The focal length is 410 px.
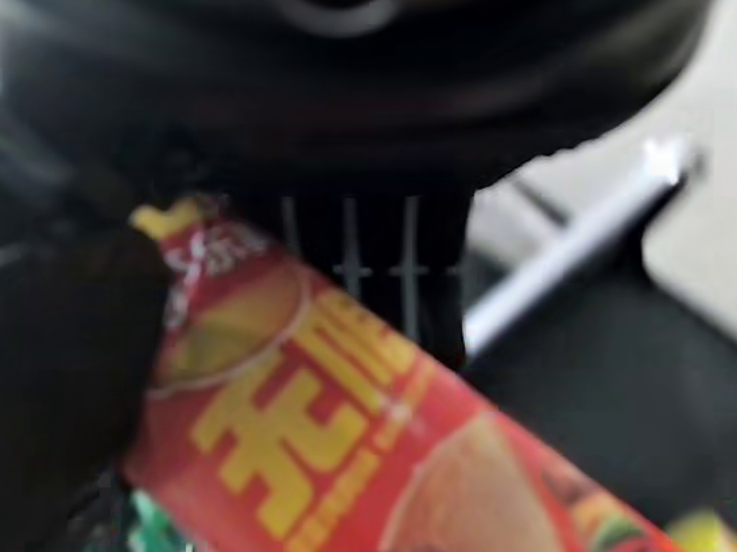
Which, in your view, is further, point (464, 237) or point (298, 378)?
point (464, 237)

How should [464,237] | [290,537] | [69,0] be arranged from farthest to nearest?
[464,237] > [290,537] > [69,0]

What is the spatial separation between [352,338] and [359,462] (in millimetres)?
22

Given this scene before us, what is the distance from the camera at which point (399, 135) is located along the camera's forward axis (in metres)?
0.057

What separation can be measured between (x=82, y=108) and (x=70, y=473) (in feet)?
0.171

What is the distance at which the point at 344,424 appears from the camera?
0.240 ft

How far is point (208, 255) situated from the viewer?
0.082m

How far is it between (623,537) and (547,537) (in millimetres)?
13

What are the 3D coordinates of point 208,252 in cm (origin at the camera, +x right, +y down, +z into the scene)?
(-3.3, -0.5, 8.2)

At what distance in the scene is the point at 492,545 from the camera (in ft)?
0.225

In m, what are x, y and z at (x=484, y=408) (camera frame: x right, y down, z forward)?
(0.022, 0.026, 0.078)

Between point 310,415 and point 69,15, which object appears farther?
point 310,415

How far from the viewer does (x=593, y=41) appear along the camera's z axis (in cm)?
4.9

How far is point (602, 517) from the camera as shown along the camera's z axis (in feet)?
0.234

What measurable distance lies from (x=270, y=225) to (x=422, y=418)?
0.058 m

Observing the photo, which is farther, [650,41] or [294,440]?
[294,440]

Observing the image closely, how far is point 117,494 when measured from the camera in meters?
0.077

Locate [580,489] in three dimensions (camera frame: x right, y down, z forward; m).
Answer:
(0.038, 0.038, 0.073)

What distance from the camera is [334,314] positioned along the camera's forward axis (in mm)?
81

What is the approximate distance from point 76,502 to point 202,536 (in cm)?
2.1

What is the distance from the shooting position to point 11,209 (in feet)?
0.177

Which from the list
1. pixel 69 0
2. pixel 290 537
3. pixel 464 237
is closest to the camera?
pixel 69 0

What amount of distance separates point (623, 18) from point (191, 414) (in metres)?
0.085
